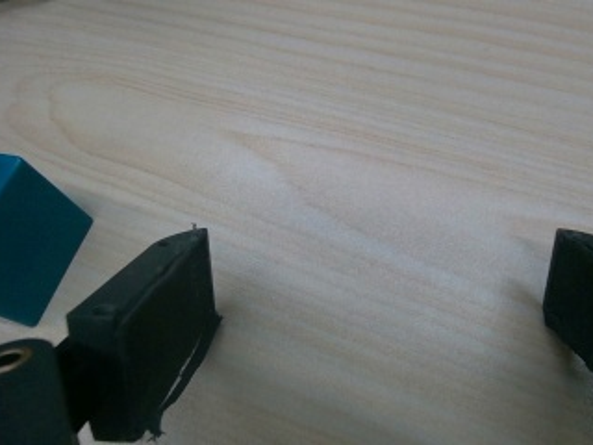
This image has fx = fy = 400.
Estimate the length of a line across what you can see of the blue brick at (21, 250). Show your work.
Physical size: about 4.0 cm
Edges: (21, 158), (21, 323)
Size in the image = 323 - 158 = 165 px
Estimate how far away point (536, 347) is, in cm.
9.6
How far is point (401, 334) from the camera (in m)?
0.098
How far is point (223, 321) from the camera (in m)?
0.100
